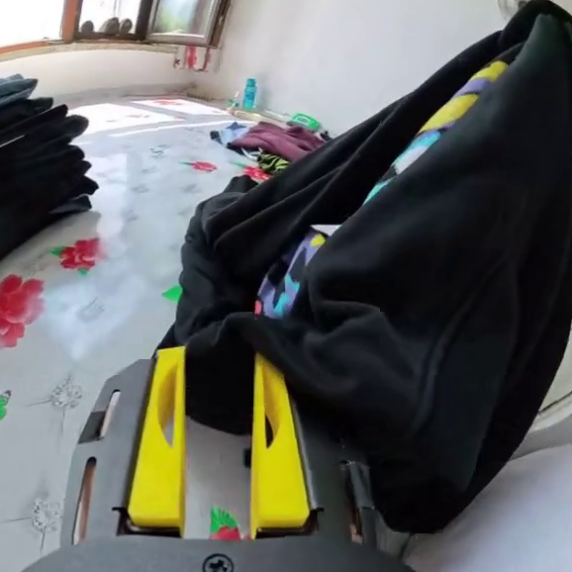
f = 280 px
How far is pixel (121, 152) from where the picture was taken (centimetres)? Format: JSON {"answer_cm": 62.2}
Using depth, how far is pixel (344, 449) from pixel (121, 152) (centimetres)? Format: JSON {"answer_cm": 81.3}
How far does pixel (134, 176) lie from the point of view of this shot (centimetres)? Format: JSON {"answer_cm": 53.1}
